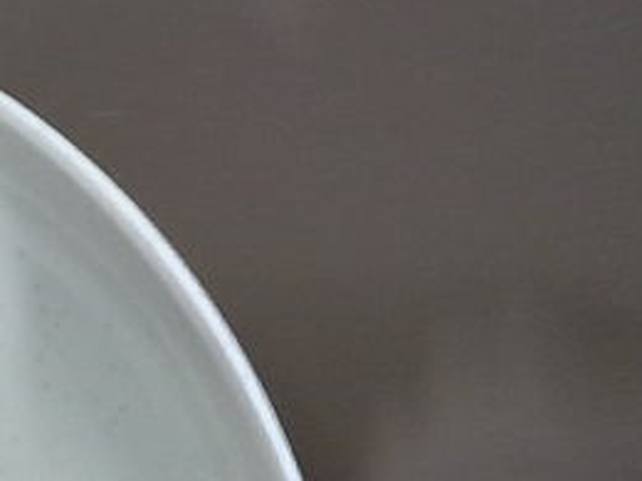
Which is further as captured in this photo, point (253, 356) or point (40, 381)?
point (253, 356)

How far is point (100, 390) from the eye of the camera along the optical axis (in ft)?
0.61

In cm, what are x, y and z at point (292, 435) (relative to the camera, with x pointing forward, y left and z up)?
(24.1, 0.6, -4.0)

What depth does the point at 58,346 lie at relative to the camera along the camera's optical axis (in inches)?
7.41

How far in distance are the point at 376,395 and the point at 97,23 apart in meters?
0.10

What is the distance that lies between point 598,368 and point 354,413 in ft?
0.16

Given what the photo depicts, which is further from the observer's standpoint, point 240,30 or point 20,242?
point 240,30

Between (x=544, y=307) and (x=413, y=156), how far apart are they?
38 mm

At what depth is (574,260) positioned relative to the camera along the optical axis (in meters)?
0.22

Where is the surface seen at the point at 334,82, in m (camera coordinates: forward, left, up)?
(0.231, -0.003, 0.032)

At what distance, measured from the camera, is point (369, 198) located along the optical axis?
232 mm

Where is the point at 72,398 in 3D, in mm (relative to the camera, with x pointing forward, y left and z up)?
(188, 41, -26)

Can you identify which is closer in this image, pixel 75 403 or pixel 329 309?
pixel 75 403

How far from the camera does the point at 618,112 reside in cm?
21.9

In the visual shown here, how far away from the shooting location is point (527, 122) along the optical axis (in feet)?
0.73

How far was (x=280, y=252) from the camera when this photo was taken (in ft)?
0.78

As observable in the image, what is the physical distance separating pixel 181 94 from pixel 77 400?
7.7 cm

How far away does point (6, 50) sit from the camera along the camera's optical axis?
24.8 centimetres

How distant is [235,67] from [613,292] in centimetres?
8.7

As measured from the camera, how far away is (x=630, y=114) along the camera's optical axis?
0.718ft

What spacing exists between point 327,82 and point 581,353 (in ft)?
0.24
